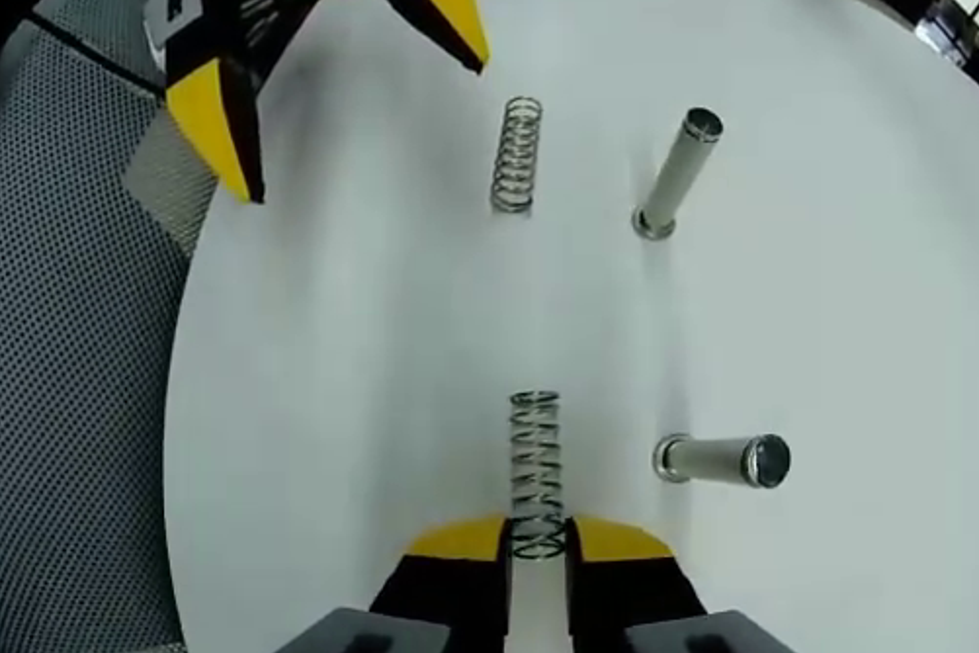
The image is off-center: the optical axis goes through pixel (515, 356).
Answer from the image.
Q: Tell me the coordinates of the metal pin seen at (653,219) in the camera's frame of reference, where the axes are x forward, y left, z up, in mm.
A: (143, -48, 44)
Q: I need the 3D location of the thin silver coil spring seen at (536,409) in the camera's coordinate frame (x forward, y left, z up). What is it in mm?
A: (133, -4, -22)
